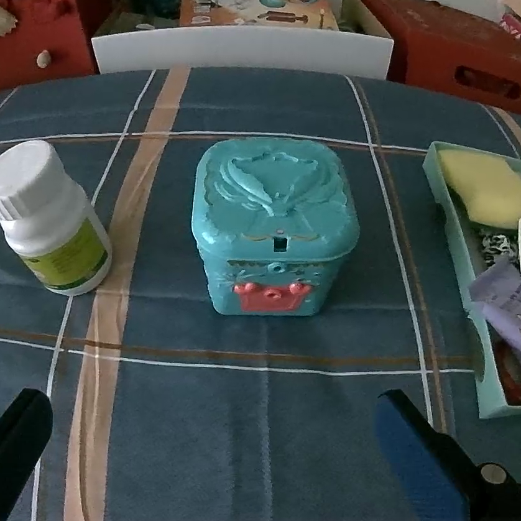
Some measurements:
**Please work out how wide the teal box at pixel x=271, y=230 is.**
approximately 3.2 inches

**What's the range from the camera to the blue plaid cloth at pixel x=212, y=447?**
approximately 7.7 inches

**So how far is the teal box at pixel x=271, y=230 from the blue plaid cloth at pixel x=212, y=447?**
approximately 4.7 inches

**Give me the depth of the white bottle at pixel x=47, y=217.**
approximately 7.7 inches

